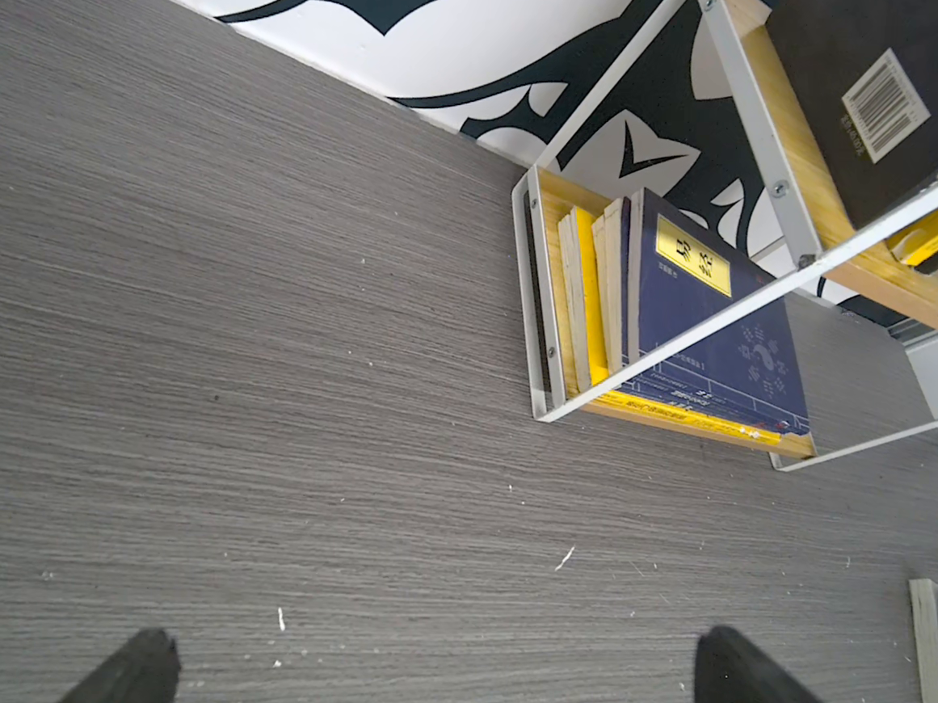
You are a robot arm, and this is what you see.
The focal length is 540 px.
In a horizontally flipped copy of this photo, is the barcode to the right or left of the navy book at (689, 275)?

left

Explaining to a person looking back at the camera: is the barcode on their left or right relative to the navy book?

left

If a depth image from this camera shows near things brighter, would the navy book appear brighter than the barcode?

no

